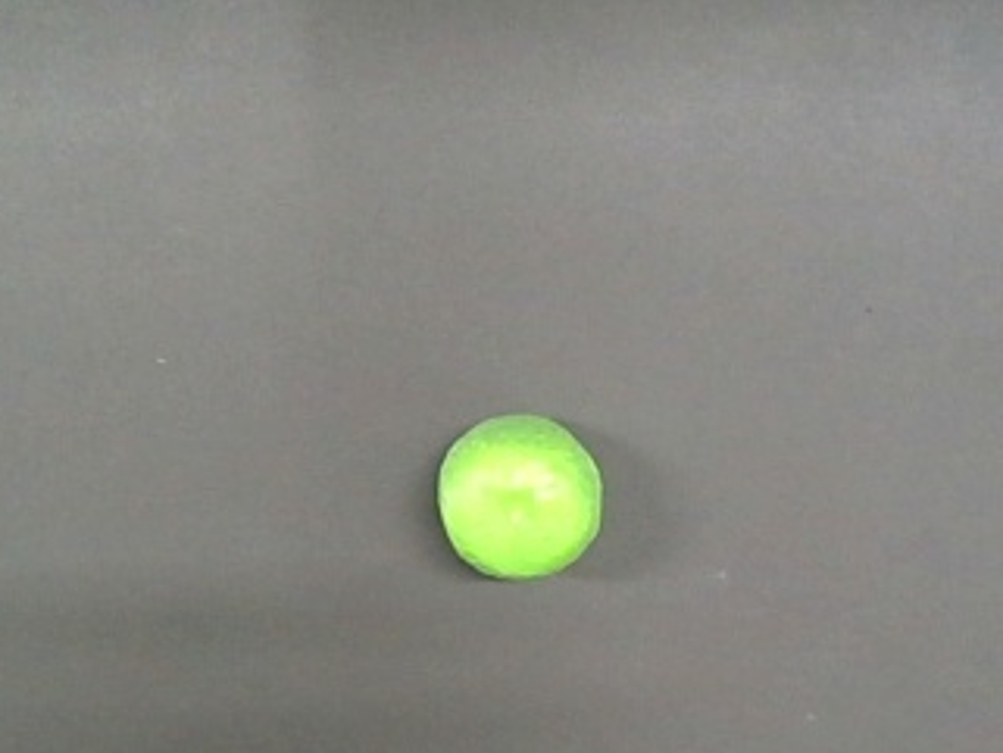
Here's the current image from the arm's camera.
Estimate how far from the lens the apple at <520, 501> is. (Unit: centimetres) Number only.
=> 51.5
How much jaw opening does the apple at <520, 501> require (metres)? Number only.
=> 0.074
